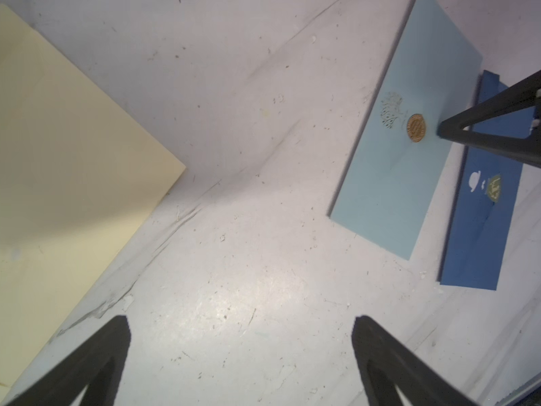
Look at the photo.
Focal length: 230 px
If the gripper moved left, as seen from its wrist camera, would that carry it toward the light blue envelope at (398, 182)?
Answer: no
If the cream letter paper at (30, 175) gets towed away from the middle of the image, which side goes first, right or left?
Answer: left
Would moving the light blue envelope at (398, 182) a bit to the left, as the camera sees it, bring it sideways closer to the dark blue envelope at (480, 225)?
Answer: no
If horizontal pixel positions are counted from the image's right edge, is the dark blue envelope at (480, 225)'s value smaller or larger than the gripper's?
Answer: smaller
